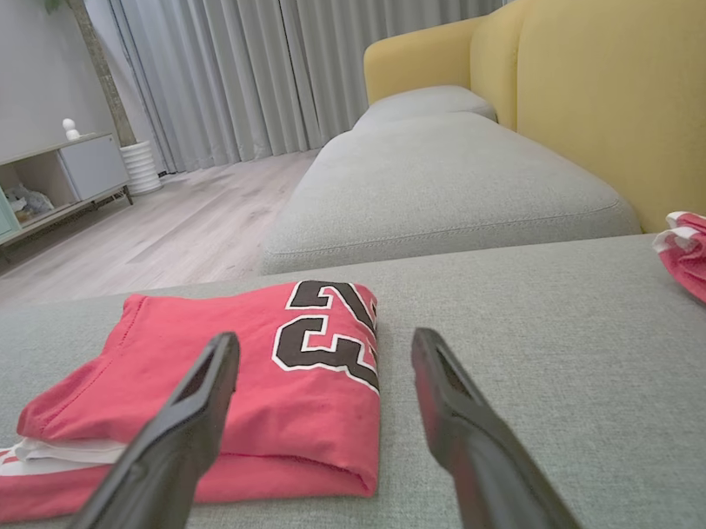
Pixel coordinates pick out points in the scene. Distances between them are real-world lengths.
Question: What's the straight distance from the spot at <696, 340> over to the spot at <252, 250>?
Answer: Around 1513 millimetres.

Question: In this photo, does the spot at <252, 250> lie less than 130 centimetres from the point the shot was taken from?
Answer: No.

